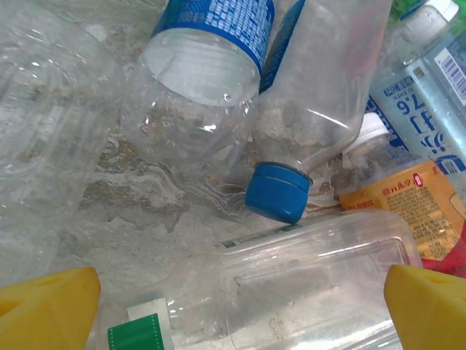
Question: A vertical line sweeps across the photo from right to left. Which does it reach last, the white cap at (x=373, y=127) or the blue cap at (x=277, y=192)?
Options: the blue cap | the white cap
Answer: the blue cap

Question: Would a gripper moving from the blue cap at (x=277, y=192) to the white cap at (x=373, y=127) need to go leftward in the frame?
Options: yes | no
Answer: no

